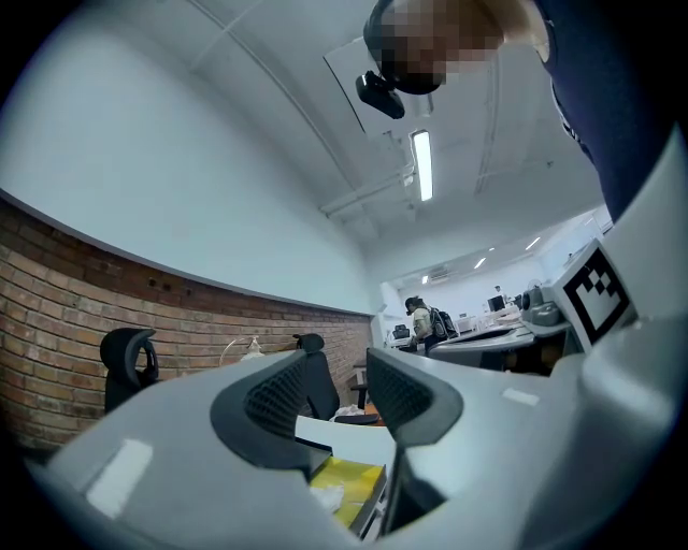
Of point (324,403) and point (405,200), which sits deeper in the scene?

Point (405,200)

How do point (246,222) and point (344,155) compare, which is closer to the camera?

Point (246,222)

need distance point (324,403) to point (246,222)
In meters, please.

Approx. 1.36 m

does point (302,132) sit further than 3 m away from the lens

No

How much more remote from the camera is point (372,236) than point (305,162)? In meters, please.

Approx. 1.81 m

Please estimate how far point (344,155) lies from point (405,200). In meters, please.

Approx. 1.26 m

